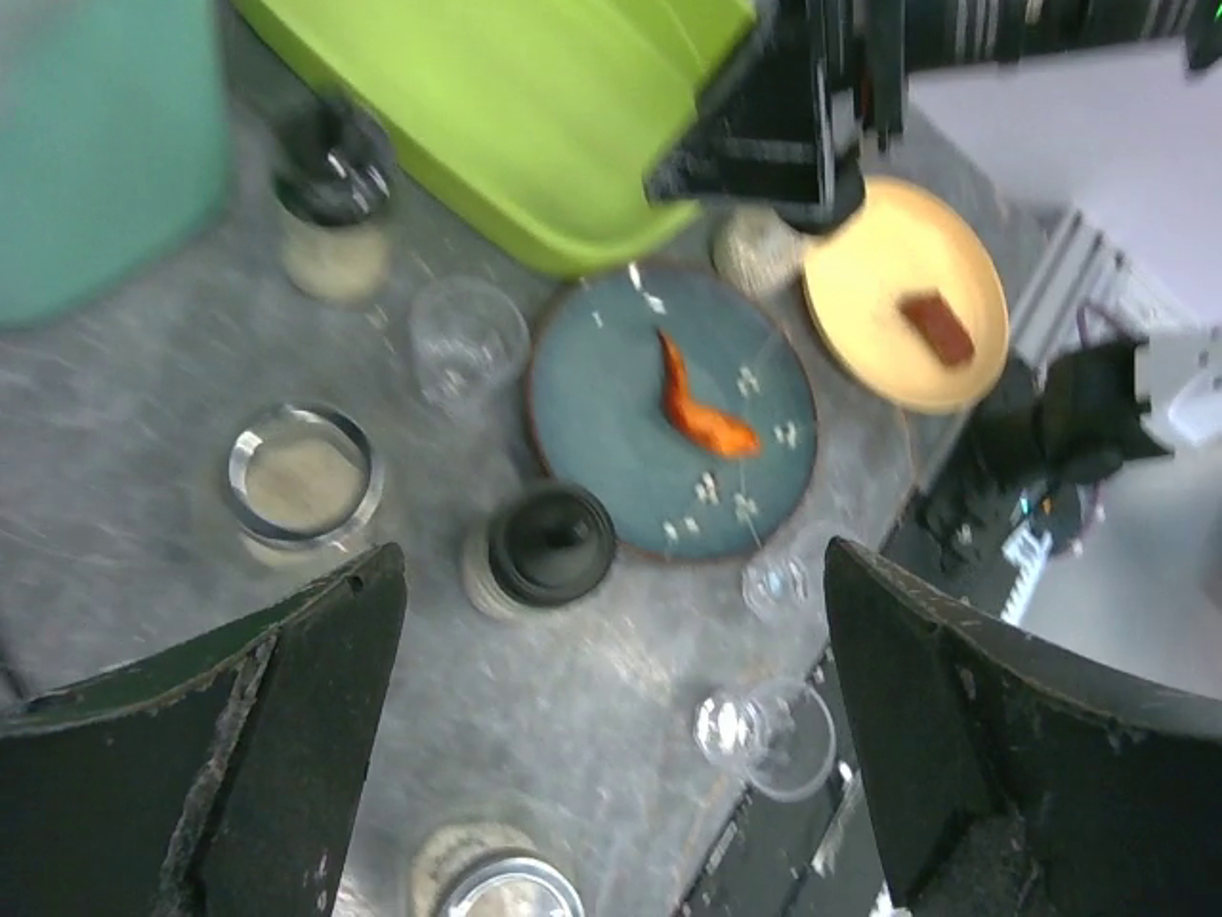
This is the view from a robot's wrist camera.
<question>Check whether the width of the jar located at 337,157 is under 30 millimeters. True or false?</question>
<answer>False.</answer>
<question>For this photo, is the blue plate or the jar located at 337,157 closer to the camera?</question>
<answer>The jar.</answer>
